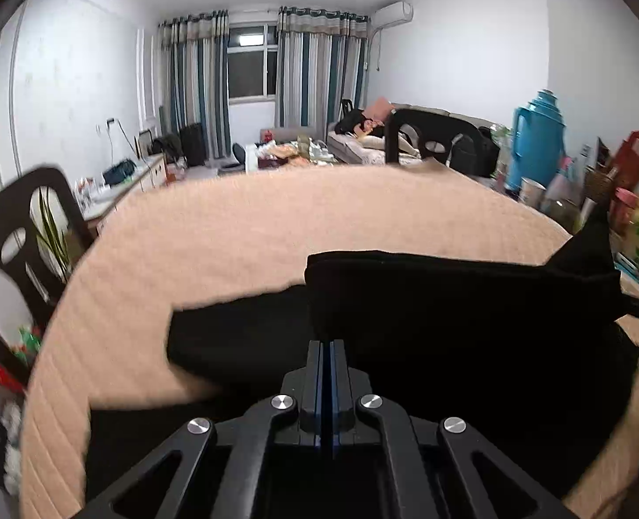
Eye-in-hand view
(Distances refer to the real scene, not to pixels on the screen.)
Between the point at (466,116) and the point at (514,222), the distance is 238.6 cm.
From where the picture was taken, the point at (277,192) is about 49.0 cm away.
The range from the camera to the point at (357,150) is 256.5 cm.
The direct distance between the point at (477,113) and the point at (277,192) works out to 264.0 cm.
From the point at (357,150) to the point at (361,350) it is 270.1 cm.
The photo places the point at (361,350) at a depth of 15.5 cm.
